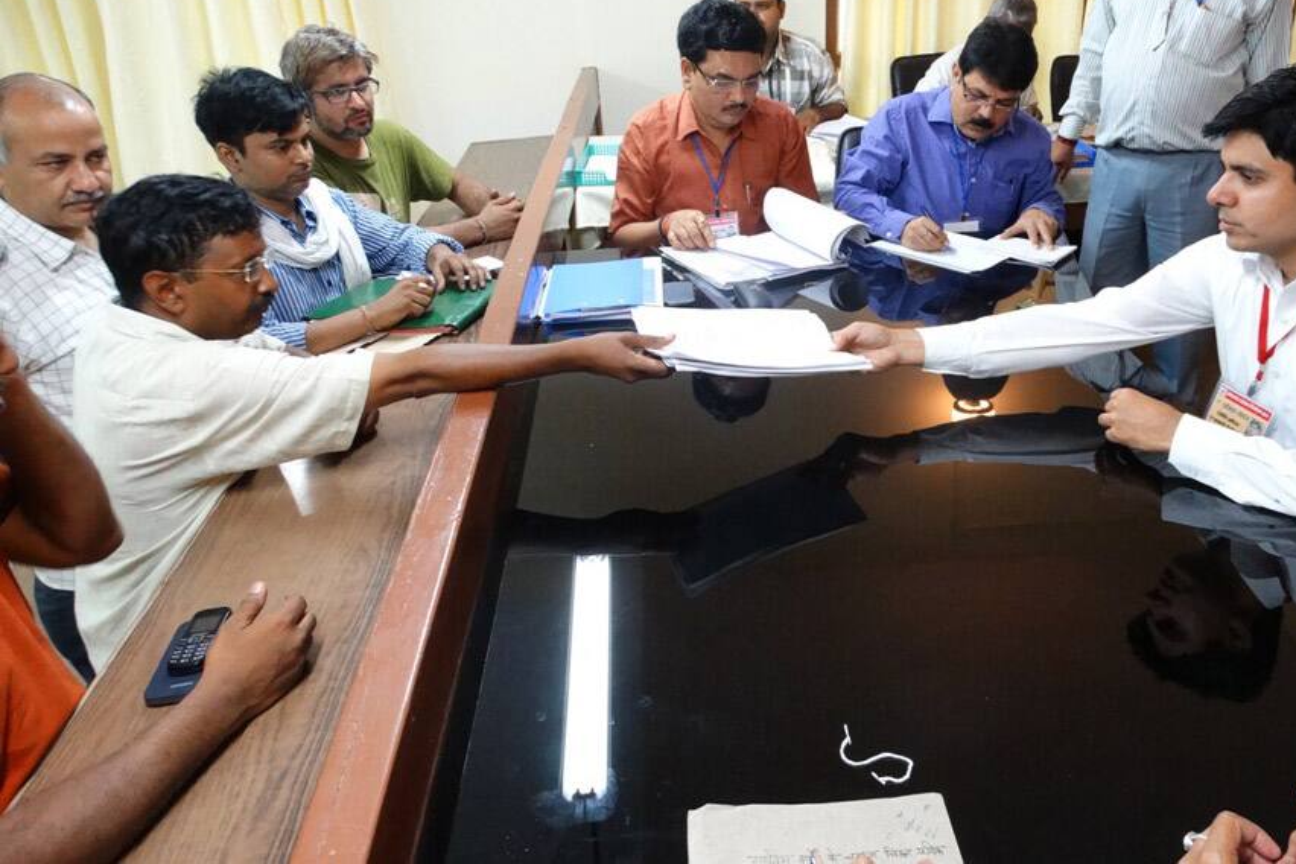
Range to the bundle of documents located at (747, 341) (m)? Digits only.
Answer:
1.54
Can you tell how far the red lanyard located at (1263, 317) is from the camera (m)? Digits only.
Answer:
1.47
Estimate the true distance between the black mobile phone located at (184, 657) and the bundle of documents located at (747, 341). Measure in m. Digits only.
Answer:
0.80
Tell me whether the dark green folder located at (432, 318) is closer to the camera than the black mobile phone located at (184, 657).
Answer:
No
